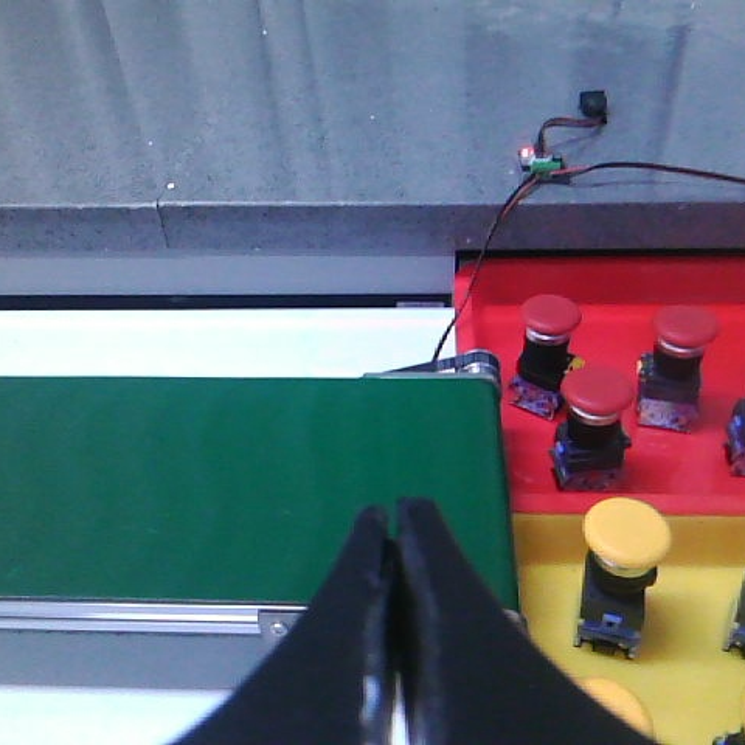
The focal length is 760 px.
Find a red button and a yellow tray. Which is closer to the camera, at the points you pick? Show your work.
Red button: pixel (550, 314), depth: about 46.8 cm
Yellow tray: pixel (691, 683), depth: about 36.3 cm
Comparison: 36.3 < 46.8
Answer: yellow tray
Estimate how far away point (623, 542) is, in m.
0.334
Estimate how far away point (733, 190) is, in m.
0.552
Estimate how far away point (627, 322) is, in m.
0.589
